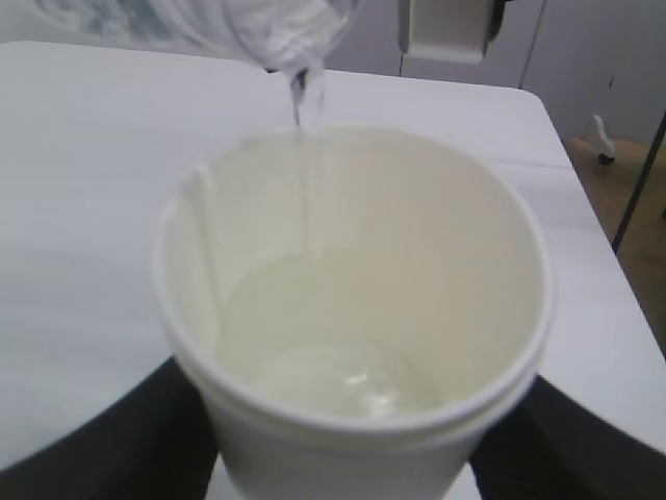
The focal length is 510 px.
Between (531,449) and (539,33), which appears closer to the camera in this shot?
(531,449)

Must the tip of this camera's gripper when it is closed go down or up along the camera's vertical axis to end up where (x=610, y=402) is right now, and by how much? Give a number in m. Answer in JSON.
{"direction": "down", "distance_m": 0.044}

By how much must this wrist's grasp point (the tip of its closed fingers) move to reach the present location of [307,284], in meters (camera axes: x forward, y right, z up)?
(0.019, -0.009, 0.018)

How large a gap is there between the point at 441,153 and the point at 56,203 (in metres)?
0.29

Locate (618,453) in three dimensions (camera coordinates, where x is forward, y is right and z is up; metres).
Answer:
(0.071, 0.039, -0.030)

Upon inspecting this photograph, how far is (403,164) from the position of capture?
11.7 cm

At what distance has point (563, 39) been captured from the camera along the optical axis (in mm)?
1596

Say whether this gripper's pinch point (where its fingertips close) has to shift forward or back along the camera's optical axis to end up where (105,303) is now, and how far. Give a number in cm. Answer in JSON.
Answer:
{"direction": "forward", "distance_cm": 14.1}

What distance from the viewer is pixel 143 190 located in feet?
1.14

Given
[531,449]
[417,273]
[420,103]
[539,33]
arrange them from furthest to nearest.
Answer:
1. [539,33]
2. [420,103]
3. [417,273]
4. [531,449]

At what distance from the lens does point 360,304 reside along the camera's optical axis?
145mm

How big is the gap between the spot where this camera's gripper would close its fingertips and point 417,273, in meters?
0.03

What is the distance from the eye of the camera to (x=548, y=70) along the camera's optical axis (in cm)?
166.2

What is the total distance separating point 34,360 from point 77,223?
105 millimetres

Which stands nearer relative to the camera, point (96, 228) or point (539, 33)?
point (96, 228)

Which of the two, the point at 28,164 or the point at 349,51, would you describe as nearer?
the point at 28,164

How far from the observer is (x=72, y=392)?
0.22 m

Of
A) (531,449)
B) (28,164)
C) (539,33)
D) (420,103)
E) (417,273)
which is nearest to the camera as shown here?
(531,449)

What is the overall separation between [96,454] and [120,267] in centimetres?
22.9

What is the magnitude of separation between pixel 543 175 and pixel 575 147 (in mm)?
1604

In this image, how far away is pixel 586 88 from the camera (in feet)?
5.52

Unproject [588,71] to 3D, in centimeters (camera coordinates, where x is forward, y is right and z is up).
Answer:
(164.8, 81.5, 51.5)

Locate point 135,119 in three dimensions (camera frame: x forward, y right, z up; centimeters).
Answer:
(42.8, -16.4, 9.4)

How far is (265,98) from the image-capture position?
1.576 ft

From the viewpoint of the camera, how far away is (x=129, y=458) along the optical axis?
70 millimetres

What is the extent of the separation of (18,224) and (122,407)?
0.27 m
